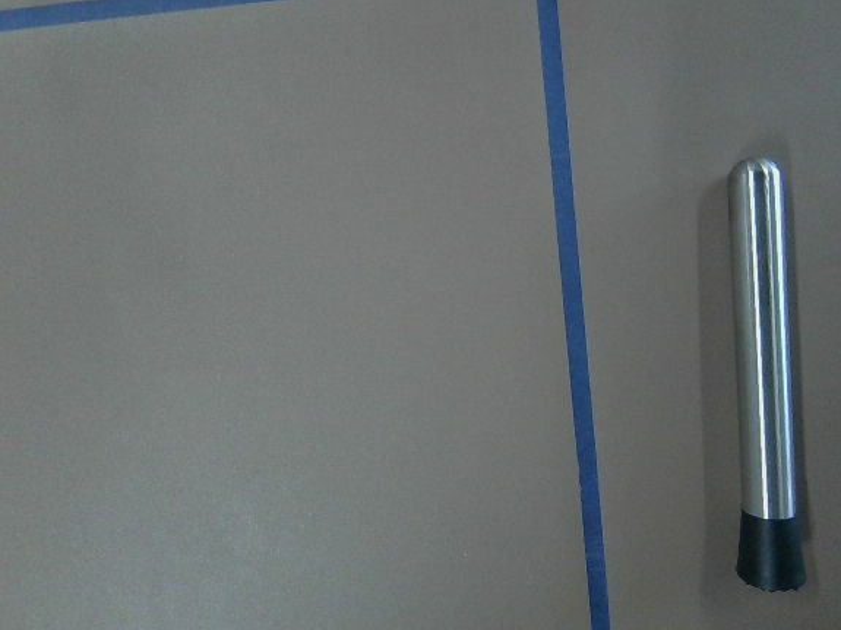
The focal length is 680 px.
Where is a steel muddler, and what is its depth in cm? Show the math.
Position in the image: (764, 369)
Endpoints: (761, 160), (771, 589)
Size in the image = sqrt((771 - 761)^2 + (589 - 160)^2) = 429 px
True size ≈ 20.8 cm
Depth = focal length * true size / size in the image = 680 * 20.8 / 429 = 33.0 cm
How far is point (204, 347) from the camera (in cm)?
34.6
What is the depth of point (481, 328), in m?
0.344
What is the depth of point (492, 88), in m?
0.333
